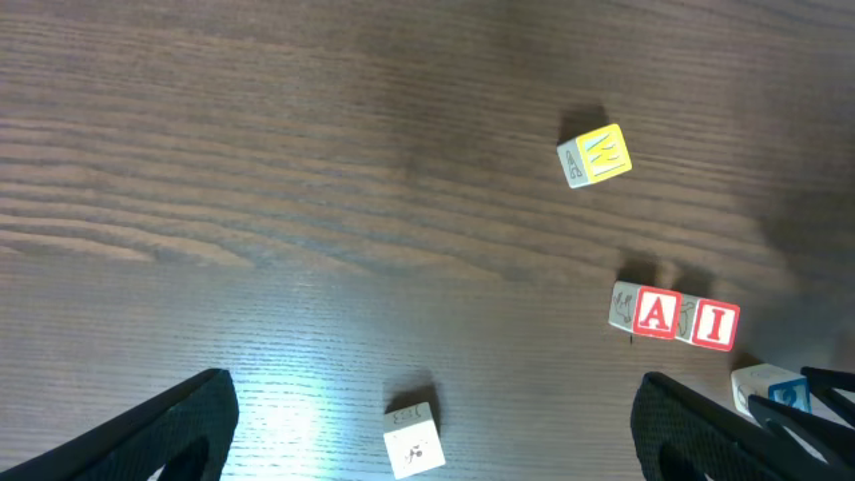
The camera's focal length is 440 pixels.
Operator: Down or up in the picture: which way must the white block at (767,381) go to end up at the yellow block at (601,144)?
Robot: up
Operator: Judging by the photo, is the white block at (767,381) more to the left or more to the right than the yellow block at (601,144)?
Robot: right
